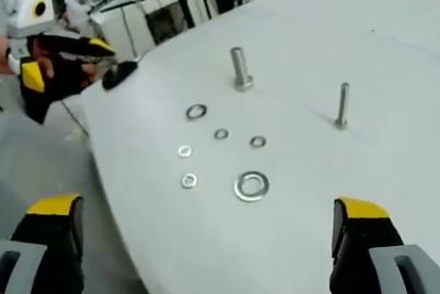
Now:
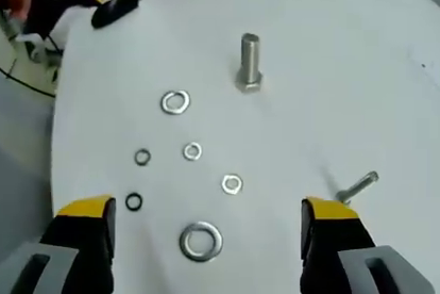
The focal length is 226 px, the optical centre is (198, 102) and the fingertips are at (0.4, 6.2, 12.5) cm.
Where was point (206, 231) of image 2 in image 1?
[253, 178]
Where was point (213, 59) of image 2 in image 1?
[211, 78]
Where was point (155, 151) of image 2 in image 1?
[193, 144]
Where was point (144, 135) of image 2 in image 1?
[180, 139]
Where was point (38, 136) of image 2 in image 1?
[85, 171]
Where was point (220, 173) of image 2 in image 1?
[247, 139]
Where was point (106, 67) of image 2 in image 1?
[130, 110]
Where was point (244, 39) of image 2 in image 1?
[233, 52]
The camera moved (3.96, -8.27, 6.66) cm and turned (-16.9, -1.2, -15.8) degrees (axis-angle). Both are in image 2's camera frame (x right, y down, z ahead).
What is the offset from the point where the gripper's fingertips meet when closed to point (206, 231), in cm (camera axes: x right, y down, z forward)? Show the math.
In image 1: (253, 178)
Lens distortion: too large to triangulate
Depth by eye ≈ 16.6 cm
Right of the camera ≈ 0.6 cm
Down from the camera ≈ 10.7 cm
Offset = (right, down, depth) − fingertips = (0.6, 10.7, 16.6) − (0.4, 6.2, 12.5) = (0.2, 4.5, 4.1) cm
Between the fingers? no
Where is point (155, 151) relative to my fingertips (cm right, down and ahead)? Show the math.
In image 1: (193, 144)
Lens distortion: small
Without the rotation = (193, 144) rotated by (16.9, 1.2, 15.8) degrees = (196, 75)
Disparity in y = 75 − 151 = -76 px
Pixels from centre = 75 − 102 = -27 px
Depth = (focal length × move down − pixels from centre × move ahead) ÷ disparity = (226 × (-8.27) − (-27) × 6.66) ÷ (-76) = (-1869.02 − (-179.82)) ÷ (-76) = -1689.2 ÷ (-76) = 22.2 cm
Right of the camera ≈ -4.4 cm
Down from the camera ≈ 5.0 cm
Offset = (right, down, depth) − fingertips = (-4.4, 5.0, 22.2) − (0.4, 6.2, 12.5) = (-4.8, -1.2, 9.7) cm
Between the fingers? no
